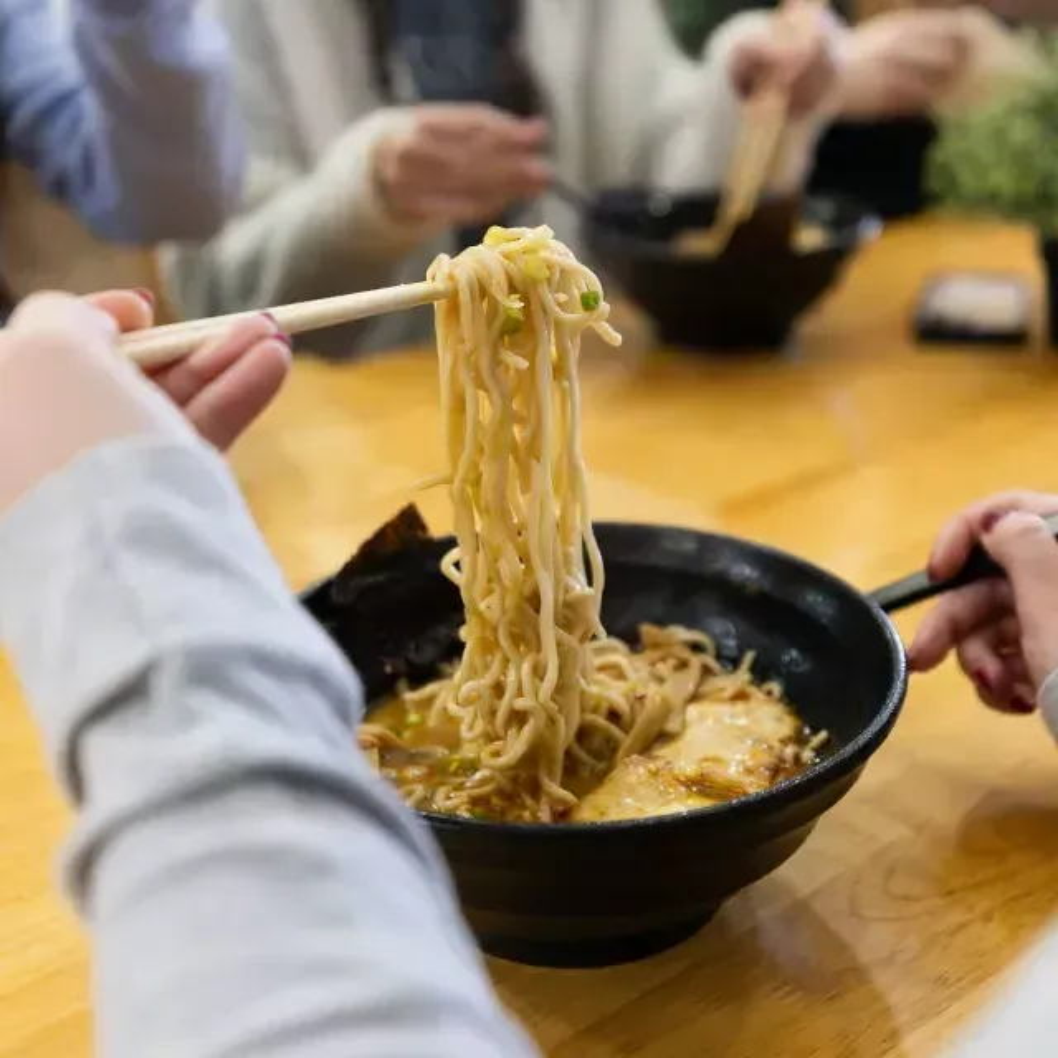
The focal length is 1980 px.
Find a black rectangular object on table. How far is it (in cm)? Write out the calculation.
Position in the image: (974, 309)
Edges: (915, 313), (1030, 308)
Size in the image = √((1030 − 915)² + (313 − 308)²) = 115 px
Actual size ≈ 8.1 cm
Distance = focal length × actual size ÷ size in the image = 1980 × 8.1 ÷ 115 = 139.5 cm
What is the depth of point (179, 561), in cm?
53.2
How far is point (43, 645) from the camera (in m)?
0.53
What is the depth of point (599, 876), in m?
0.62
